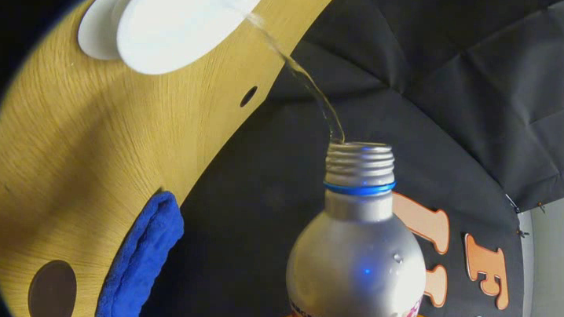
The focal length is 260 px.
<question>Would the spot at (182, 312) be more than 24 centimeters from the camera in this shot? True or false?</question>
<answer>true</answer>
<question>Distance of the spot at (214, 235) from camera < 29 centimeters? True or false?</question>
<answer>false</answer>
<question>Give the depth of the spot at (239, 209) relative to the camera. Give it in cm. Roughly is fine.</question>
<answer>roughly 47 centimeters</answer>
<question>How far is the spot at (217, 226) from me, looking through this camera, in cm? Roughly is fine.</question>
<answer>roughly 45 centimeters</answer>
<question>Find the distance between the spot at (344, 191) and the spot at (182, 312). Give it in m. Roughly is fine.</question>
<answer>roughly 0.43 meters</answer>
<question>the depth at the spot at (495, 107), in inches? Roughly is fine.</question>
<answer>roughly 24 inches</answer>
